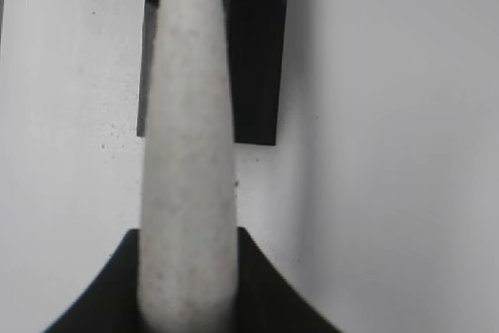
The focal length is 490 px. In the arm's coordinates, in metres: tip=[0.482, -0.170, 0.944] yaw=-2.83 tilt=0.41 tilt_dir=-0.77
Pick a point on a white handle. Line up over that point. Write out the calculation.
White handle: at (186, 184)
Going straight down, the gripper lands at: (188, 267)
Error right in the image ≈ 0.006 m
Error up in the image ≈ 0.024 m
Image right, in the arm's axes = (cos(yaw), sin(yaw)) = (cos(-2.83), sin(-2.83)) = (-0.952, -0.307)
Image up, in the arm's axes = (-sin(yaw), cos(yaw)) = (0.307, -0.952)
Move = error right × image right + error up × image up = 0.006 × (-0.952, -0.307) + 0.024 × (0.307, -0.952) = (0.002, -0.025) m
Target = tip + move = (0.482, -0.170) + (0.002, -0.025) = (0.484, -0.195) m
Length of the move = √(0.002² + (-0.025)²) = 0.025 m
Lined up already (within 0.02 m)? 0.025 ≥ 0.02, so no
